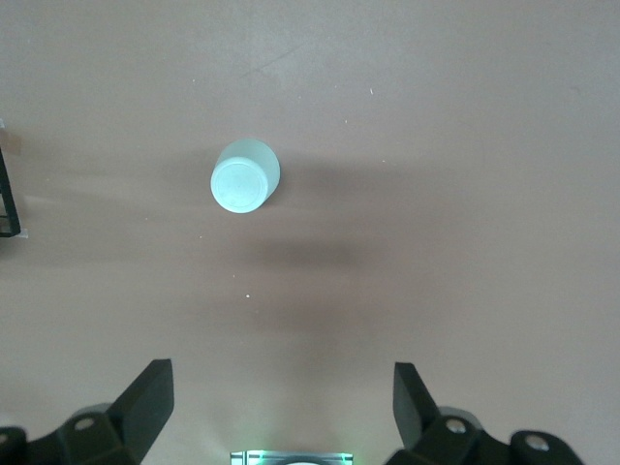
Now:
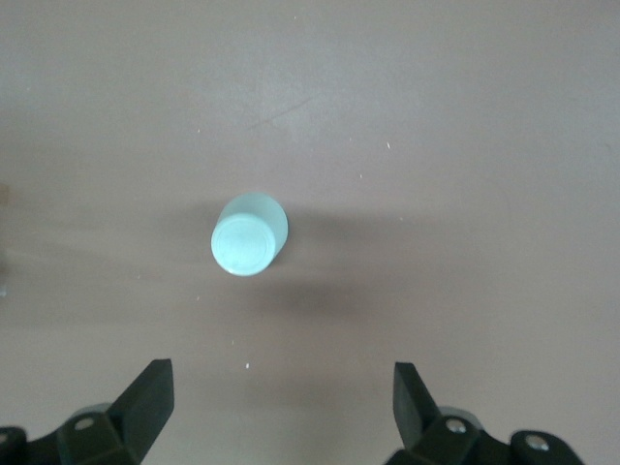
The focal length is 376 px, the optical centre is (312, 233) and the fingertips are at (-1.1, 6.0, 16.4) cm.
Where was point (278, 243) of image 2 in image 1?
[271, 184]
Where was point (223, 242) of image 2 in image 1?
[221, 183]
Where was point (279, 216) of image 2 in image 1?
[271, 160]
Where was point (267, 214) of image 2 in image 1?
[260, 158]
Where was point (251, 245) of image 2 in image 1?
[246, 185]
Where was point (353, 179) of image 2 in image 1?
[338, 125]
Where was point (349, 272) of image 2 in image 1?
[337, 212]
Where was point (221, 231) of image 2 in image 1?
[219, 173]
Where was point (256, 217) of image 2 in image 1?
[250, 161]
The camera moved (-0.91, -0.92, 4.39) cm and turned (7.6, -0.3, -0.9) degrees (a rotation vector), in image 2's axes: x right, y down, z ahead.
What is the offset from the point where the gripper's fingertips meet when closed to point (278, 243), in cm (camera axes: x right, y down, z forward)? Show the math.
In image 1: (271, 184)
Lens distortion: small
Corrected for the turn = (271, 184) rotated by (-7.6, 0.3, 0.9) degrees = (274, 234)
Parallax in y = 234 − 243 = -9 px, too small to triangulate
Estimated depth ≈ 35.2 cm
Right of the camera = (x − centre x) × depth / focal length = (278 − 312) × 35.2 / 376 = -3.2 cm
Down from the camera = (y − centre y) × depth / focal length = (243 − 233) × 35.2 / 376 = 0.9 cm
Offset = (right, down, depth) − fingertips = (-3.2, 0.9, 35.2) − (-1.1, 6.0, 16.4) = (-2.1, -5.1, 18.8) cm
Between the fingers? no
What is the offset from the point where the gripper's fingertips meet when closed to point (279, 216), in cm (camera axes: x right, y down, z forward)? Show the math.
In image 1: (271, 160)
Lens distortion: small
Corrected for the turn = (271, 160) rotated by (-7.6, 0.3, 0.9) degrees = (274, 210)
Parallax in y = 210 − 216 = -6 px, too small to triangulate
Estimated depth ≈ 38.0 cm
Right of the camera = (x − centre x) × depth / focal length = (279 − 312) × 38.0 / 376 = -3.3 cm
Down from the camera = (y − centre y) × depth / focal length = (216 − 233) × 38.0 / 376 = -1.7 cm
Offset = (right, down, depth) − fingertips = (-3.3, -1.7, 38.0) − (-1.1, 6.0, 16.4) = (-2.2, -7.7, 21.6) cm
Between the fingers? no
